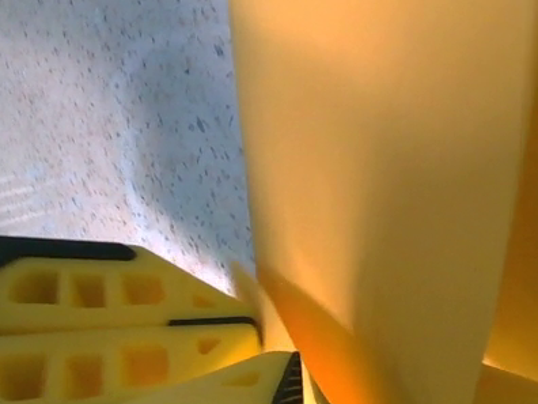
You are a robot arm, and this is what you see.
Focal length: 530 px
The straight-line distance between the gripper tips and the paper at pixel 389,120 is 1.8 inches.
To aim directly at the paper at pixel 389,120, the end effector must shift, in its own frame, up.
